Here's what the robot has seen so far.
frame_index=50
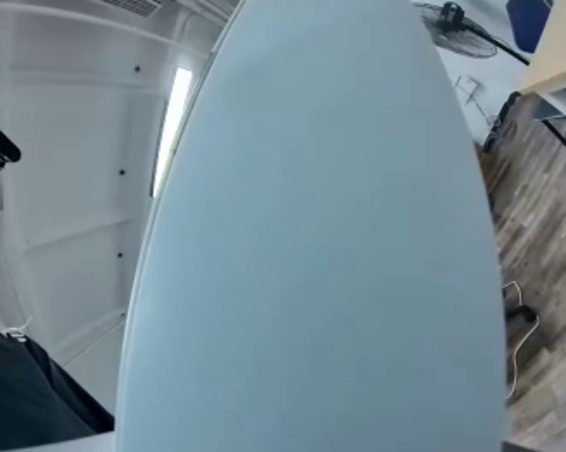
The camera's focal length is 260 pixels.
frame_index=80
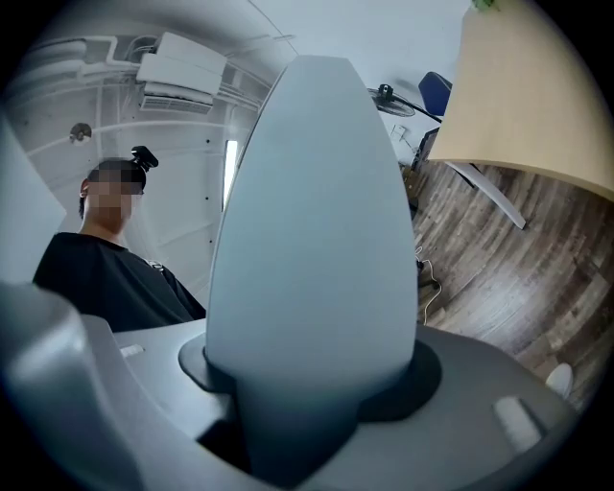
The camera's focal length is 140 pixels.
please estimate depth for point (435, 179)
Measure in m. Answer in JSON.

{"result_m": 1.55}

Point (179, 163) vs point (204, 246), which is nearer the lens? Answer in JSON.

{"result": "point (179, 163)"}

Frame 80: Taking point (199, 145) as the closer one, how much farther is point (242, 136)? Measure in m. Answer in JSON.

{"result_m": 0.49}

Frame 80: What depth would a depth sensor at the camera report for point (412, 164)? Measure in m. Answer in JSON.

{"result_m": 2.34}

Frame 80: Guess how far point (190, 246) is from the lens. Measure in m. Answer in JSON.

{"result_m": 2.59}

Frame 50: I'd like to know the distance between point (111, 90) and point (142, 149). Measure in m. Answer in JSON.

{"result_m": 0.74}

